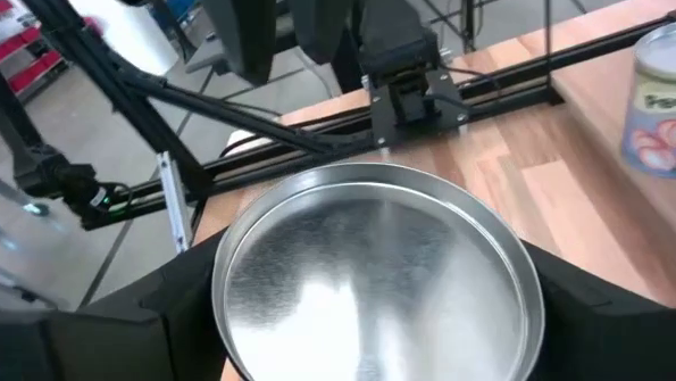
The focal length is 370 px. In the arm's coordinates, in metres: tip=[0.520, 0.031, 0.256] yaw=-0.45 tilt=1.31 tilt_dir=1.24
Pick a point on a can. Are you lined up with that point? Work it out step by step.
Can: at (649, 131)
Where the gripper would land if lowered straight down: (353, 241)
Error right in the image: about 0.202 m
Error up in the image: about 0.174 m
Image right, in the arm's axes = (cos(yaw), sin(yaw)) = (cos(-0.45), sin(-0.45)) = (0.900, -0.435)
Image up, in the arm's axes = (-sin(yaw), cos(yaw)) = (0.435, 0.900)
Move = error right * image right + error up * image up = 0.202 * (0.900, -0.435) + 0.174 * (0.435, 0.900) = (0.257, 0.069) m
Target = tip + move = (0.520, 0.031) + (0.257, 0.069) = (0.777, 0.100) m
Distance to move = sqrt(0.257^2 + 0.069^2) = 0.266 m
Lined up (within 0.02 m)? 0.266 >= 0.02, so no
